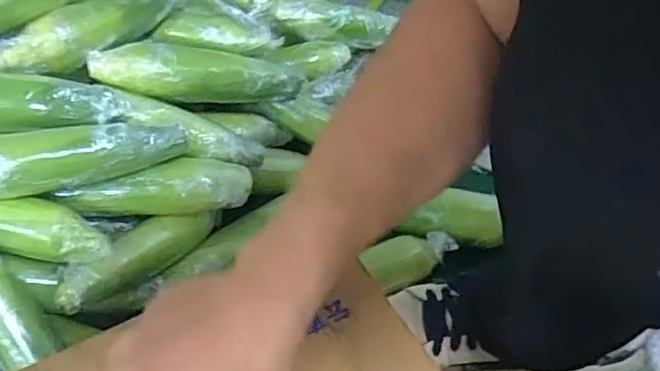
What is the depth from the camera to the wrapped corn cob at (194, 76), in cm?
64.4
